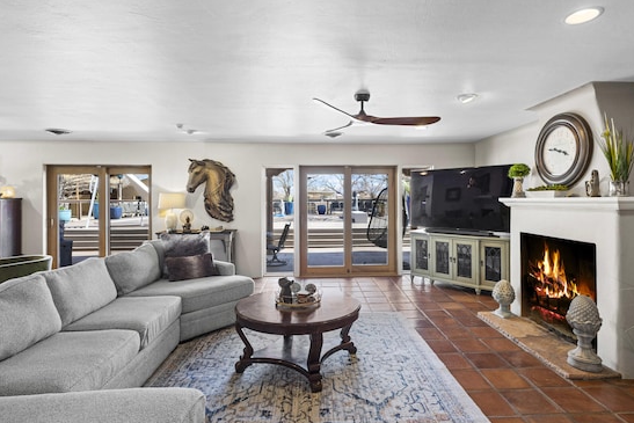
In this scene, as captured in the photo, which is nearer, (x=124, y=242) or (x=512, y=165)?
(x=512, y=165)

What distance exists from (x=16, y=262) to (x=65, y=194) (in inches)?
117

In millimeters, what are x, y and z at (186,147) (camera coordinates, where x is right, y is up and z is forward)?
(-2140, 1052, 6169)

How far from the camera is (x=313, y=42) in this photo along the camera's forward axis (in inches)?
87.1

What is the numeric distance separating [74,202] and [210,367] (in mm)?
4799

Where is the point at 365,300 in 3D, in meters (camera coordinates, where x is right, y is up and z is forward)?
(0.65, -1.17, 4.93)

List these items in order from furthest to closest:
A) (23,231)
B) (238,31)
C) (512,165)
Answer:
(23,231) → (512,165) → (238,31)

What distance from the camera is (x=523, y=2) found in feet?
5.66

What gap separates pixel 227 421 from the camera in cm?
231

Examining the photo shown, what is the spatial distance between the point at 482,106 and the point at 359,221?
3.17m

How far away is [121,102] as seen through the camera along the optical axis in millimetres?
3657

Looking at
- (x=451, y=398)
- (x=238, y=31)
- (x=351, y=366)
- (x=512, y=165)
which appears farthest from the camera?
(x=512, y=165)

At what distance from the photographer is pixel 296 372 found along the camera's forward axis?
2.94m

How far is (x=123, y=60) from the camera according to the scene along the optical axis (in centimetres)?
257

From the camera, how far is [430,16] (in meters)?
1.88

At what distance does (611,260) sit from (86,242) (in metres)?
7.16

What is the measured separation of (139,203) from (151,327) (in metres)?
4.16

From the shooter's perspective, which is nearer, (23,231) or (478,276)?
(478,276)

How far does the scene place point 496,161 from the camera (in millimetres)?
5541

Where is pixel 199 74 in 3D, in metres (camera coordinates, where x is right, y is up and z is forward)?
(-0.89, 1.05, 2.84)

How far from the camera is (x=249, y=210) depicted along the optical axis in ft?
20.5

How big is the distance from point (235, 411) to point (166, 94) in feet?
8.70

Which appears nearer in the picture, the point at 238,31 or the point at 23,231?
the point at 238,31
